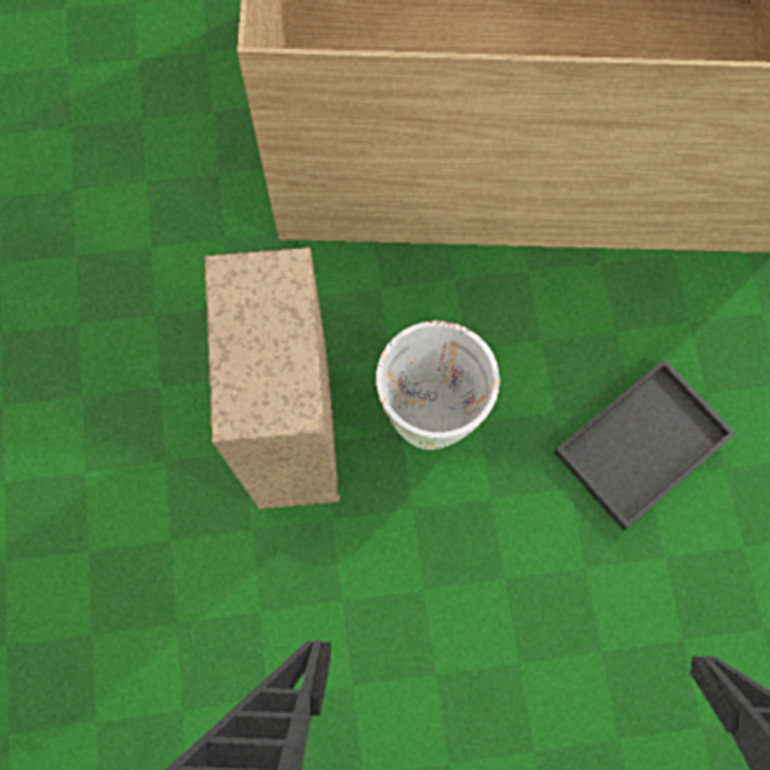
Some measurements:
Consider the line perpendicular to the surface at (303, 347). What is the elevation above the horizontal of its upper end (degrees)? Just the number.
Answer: 90
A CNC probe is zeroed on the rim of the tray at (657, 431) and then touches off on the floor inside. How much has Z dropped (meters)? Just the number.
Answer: 0.008
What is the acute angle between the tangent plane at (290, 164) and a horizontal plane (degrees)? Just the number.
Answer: 90
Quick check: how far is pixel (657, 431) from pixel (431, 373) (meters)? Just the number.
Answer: 0.146
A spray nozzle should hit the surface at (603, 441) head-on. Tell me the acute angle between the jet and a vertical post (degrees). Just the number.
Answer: 0
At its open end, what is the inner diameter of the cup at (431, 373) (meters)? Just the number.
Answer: 0.062
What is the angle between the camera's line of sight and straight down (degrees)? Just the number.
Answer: 18
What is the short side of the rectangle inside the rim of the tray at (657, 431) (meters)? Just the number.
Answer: 0.057
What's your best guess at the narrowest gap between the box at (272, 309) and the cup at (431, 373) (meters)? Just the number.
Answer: 0.028
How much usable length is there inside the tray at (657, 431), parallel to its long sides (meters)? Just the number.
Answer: 0.086
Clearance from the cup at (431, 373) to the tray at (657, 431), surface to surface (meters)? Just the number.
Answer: 0.055
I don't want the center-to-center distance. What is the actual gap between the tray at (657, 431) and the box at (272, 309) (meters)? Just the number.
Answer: 0.135
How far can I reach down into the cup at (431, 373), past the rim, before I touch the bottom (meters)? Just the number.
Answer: 0.068
